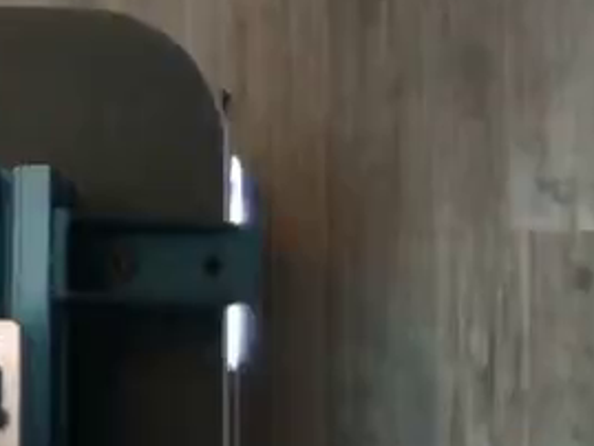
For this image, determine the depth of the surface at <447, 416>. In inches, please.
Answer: Maybe 39.1 in.
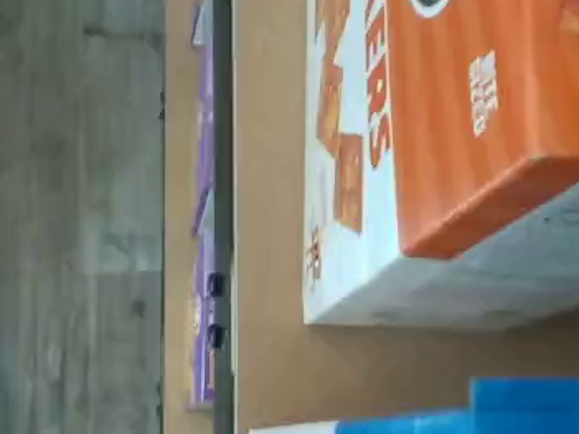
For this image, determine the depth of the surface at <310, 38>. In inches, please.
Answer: Maybe 14.1 in.
